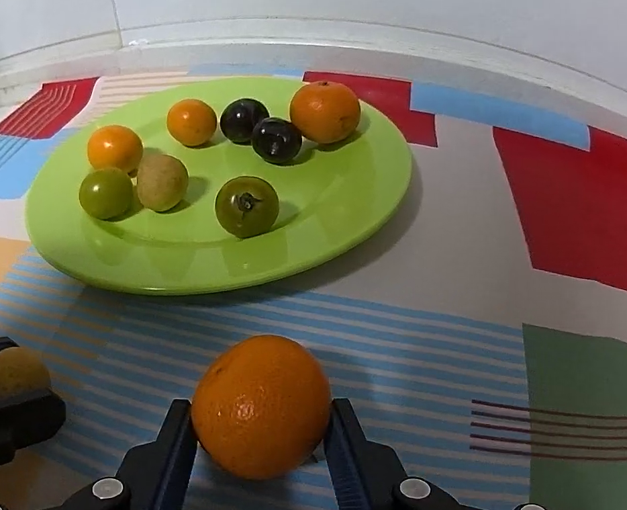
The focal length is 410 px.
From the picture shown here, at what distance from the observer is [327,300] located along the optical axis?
0.169 m

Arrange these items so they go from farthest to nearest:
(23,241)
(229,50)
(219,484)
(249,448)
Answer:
(229,50) → (23,241) → (219,484) → (249,448)

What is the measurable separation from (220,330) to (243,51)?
0.265 m

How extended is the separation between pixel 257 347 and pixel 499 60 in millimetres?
313

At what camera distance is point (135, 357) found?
145 millimetres

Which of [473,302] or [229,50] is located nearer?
[473,302]

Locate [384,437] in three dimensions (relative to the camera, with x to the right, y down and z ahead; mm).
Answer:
(25, 60, 127)

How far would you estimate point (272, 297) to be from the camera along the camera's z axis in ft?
0.556

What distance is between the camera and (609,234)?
21.2 centimetres

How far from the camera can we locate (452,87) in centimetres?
30.5

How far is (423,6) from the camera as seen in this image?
0.919 feet

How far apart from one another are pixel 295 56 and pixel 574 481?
33.7 centimetres

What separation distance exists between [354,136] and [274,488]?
0.644 ft

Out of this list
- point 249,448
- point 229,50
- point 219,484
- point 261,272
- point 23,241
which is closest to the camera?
point 249,448

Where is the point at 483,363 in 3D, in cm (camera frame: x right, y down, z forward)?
(6.8, 4.0, 14.8)

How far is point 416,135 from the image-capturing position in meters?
0.277

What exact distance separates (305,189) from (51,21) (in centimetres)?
36.5

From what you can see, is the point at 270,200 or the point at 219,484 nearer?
the point at 219,484

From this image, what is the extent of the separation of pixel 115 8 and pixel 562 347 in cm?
43.5

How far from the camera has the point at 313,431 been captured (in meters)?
0.095

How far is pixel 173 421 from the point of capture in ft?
0.317

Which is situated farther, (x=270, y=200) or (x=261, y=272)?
(x=270, y=200)

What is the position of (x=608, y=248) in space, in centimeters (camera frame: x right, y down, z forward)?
(17.9, -0.9, 20.3)
